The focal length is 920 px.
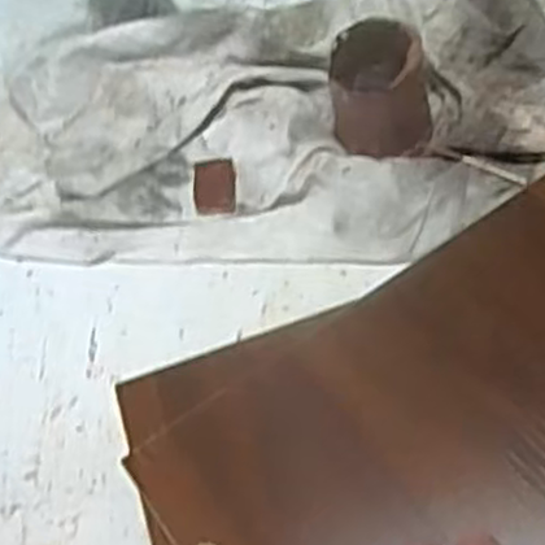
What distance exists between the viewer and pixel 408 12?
61.3cm

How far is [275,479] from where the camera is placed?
390 millimetres

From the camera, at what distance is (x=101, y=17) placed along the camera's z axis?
68.1 cm

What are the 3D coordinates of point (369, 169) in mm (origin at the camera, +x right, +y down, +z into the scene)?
(60, -62, 562)

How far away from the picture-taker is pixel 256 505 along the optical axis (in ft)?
1.270

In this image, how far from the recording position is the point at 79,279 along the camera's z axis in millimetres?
593

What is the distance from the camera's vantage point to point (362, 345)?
410 mm

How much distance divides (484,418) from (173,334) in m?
0.231

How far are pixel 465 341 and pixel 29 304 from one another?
0.297 metres

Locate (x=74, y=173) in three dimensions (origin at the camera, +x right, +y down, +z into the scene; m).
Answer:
(-0.123, -0.062, 0.615)

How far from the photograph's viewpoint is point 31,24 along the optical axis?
27.96 inches

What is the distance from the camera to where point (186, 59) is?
647mm

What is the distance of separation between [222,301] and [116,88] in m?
0.182

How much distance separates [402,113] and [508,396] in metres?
0.229

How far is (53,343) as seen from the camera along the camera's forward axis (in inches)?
22.56

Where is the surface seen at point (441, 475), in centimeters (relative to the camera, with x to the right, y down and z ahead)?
(7.1, 8.6, 38.0)

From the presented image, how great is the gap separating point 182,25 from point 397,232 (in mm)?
212

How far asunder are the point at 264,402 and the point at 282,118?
26.4 cm
